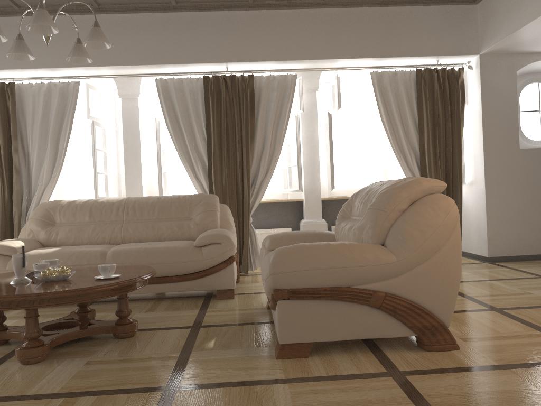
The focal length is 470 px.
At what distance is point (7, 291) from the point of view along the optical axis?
8.03ft

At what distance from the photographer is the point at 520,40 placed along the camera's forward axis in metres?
4.74

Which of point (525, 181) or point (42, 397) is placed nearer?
point (42, 397)

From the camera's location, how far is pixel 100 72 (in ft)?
17.0

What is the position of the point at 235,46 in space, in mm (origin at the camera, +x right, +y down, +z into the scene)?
(-378, -1681, 5046)

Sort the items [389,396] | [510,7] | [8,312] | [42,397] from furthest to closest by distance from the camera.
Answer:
1. [510,7]
2. [8,312]
3. [42,397]
4. [389,396]

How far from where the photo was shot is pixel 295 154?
5987mm

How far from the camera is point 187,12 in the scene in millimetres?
5021

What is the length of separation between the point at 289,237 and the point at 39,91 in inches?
139

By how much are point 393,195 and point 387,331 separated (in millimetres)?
714

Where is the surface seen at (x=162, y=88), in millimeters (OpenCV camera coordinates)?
(-1188, -1270, 5177)

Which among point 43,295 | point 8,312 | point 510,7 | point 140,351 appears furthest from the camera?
point 510,7

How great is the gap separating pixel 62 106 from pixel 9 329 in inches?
118

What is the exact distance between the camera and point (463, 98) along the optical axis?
529cm

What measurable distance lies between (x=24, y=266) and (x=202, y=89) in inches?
120

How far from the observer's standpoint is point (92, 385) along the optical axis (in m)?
2.13

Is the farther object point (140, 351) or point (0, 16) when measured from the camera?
point (0, 16)

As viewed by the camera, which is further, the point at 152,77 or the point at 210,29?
the point at 152,77

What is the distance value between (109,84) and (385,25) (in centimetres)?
333

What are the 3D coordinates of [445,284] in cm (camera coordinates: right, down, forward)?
(89, 41, 239)

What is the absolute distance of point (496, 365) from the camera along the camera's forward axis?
2154 millimetres

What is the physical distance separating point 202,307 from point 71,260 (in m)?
1.15

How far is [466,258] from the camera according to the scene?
5.56m
